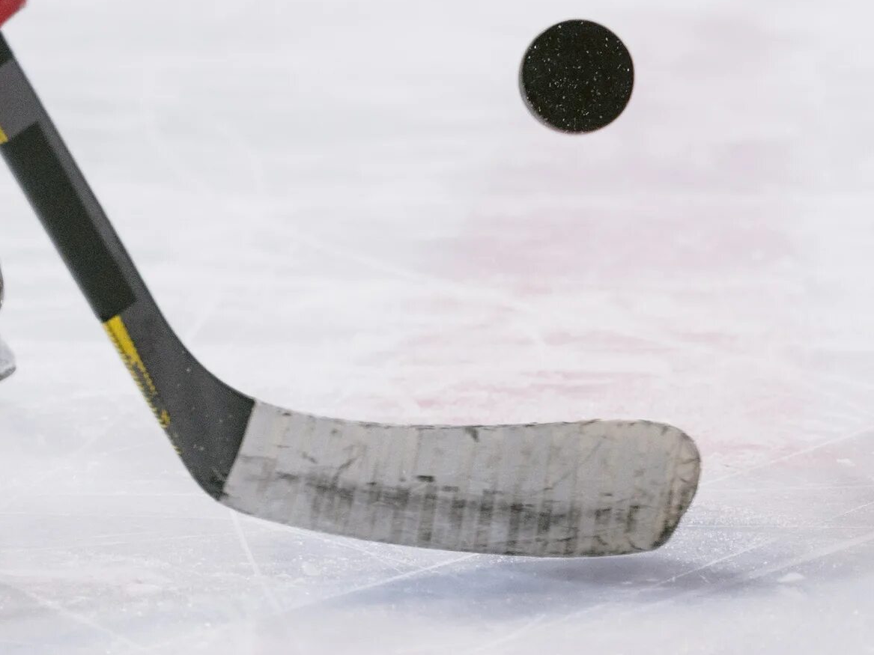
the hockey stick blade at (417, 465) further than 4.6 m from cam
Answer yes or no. no
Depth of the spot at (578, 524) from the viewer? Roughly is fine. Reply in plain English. Looking through the camera, the spot at (578, 524) is about 1.9 m away.
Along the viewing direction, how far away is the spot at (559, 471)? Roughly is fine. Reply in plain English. The spot at (559, 471) has a depth from the camera of 1.9 m.
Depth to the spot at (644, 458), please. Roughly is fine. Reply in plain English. The spot at (644, 458) lies at roughly 1.9 m from the camera.
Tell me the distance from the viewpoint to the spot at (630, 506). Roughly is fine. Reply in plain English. From where the picture was taken, the spot at (630, 506) is about 1.9 m away.
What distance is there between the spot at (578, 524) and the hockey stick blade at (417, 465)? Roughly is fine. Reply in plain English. Measured point to point, the spot at (578, 524) and the hockey stick blade at (417, 465) are 0.1 m apart.
